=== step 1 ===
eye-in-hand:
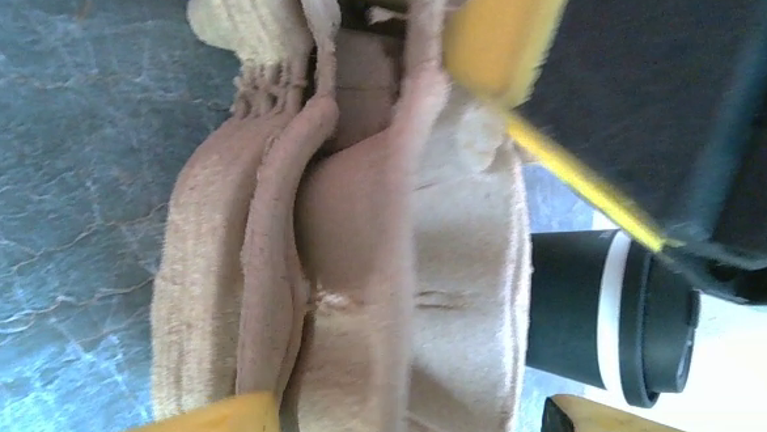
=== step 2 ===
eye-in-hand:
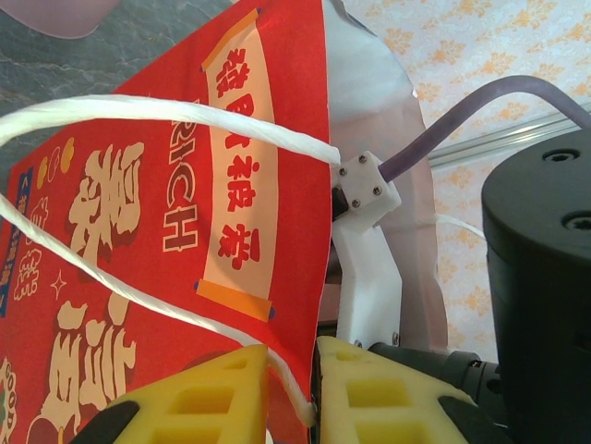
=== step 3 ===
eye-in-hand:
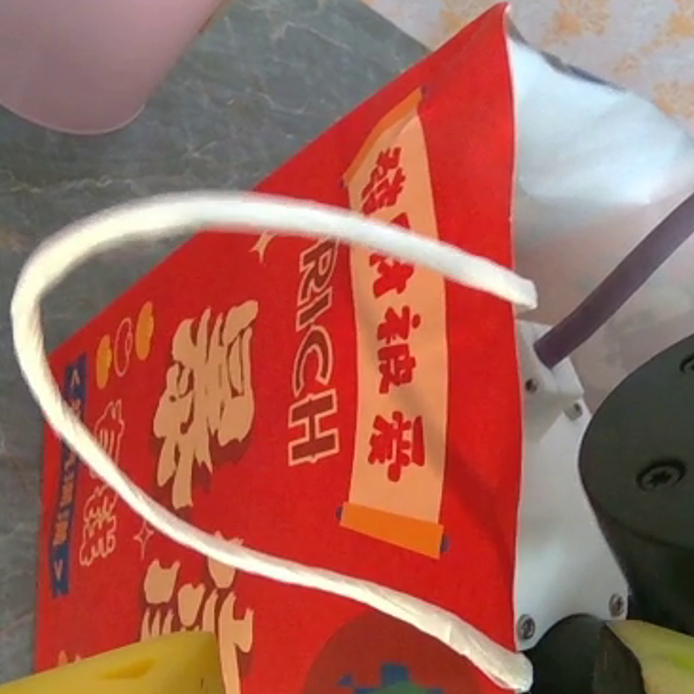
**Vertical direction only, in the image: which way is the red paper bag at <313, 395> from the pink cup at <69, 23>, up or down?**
down

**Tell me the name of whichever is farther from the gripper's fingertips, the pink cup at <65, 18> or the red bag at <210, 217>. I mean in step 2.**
pink cup

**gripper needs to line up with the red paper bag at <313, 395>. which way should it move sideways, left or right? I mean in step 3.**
left

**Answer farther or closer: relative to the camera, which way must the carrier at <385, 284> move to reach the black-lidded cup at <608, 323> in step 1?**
farther

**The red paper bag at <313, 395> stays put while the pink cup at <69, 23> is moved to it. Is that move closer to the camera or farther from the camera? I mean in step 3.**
closer

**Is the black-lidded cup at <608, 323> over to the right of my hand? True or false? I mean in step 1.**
True.

